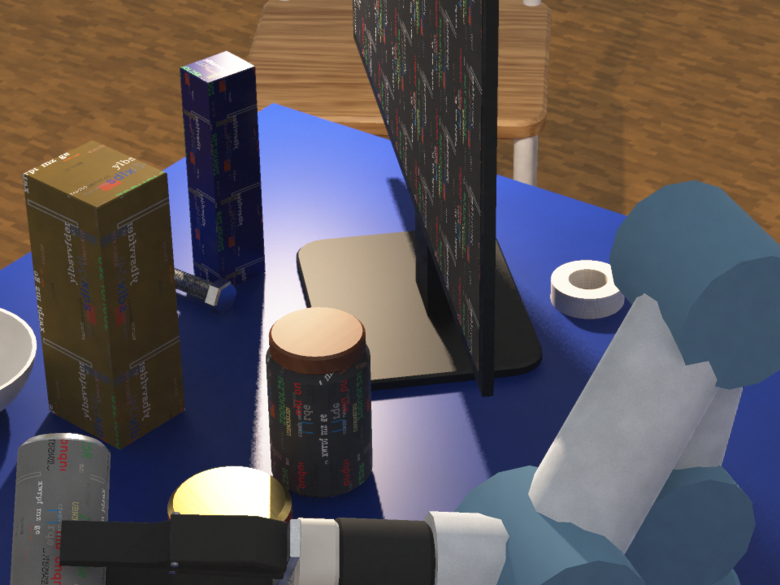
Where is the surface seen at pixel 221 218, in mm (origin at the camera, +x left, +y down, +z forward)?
(135, -59, 1784)

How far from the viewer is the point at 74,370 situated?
162.5cm

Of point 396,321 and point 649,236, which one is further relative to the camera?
point 396,321

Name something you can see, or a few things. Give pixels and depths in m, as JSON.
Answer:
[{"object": "jar", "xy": [319, 402], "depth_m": 1.527}]

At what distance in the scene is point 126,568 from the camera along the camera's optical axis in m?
1.293

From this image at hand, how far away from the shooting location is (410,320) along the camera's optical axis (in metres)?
1.757

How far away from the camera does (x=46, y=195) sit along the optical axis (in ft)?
5.106

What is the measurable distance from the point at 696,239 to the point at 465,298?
0.255 meters

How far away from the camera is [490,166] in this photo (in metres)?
1.399

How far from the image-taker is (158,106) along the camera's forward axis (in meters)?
4.133

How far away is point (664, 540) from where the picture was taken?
135.6 cm

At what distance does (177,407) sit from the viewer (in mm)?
1663

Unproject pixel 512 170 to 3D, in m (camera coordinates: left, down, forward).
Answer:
(-0.214, -0.214, 3.903)

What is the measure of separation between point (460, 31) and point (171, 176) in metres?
0.604

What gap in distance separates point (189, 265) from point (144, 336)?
0.253m

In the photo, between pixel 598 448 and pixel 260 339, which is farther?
pixel 260 339

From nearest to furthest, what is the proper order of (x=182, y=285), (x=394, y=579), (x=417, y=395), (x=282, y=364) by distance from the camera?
1. (x=394, y=579)
2. (x=282, y=364)
3. (x=417, y=395)
4. (x=182, y=285)

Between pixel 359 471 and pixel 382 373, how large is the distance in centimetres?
13.8
